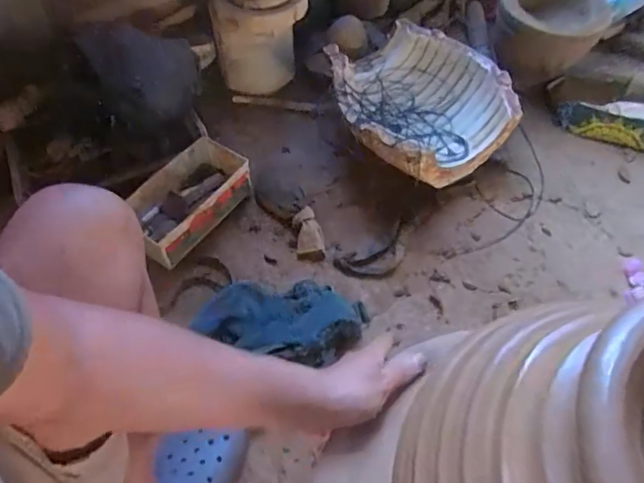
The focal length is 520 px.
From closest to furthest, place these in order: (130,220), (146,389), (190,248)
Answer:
(146,389) < (130,220) < (190,248)

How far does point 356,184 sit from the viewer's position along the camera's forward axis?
108.9 cm

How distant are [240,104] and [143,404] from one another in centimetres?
85.5

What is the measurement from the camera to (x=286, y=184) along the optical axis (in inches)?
43.05

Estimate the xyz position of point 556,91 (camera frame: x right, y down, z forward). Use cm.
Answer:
(51.5, -33.7, 117.6)

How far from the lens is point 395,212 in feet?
3.489

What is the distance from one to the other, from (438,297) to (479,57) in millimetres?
492

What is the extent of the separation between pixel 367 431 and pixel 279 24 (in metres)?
0.777

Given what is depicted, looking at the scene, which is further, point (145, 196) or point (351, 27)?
point (351, 27)

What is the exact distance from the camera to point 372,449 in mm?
538

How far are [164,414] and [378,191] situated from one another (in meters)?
0.715

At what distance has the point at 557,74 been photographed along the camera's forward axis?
1.160m

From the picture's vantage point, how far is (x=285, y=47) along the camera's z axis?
41.53 inches

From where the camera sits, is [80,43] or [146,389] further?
[80,43]

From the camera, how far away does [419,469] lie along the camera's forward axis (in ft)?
1.228

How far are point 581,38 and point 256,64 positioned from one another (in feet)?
2.186

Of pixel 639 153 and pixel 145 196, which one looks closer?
pixel 145 196

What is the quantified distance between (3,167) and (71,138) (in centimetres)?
15.5

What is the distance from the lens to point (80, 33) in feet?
3.182

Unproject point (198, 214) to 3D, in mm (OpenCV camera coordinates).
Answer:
(-221, -50, 910)

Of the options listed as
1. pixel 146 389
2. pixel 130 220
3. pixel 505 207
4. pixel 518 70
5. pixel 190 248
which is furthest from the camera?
pixel 518 70

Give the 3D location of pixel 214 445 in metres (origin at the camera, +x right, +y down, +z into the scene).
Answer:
(-0.150, 0.273, 0.743)

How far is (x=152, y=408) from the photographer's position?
45.5 centimetres
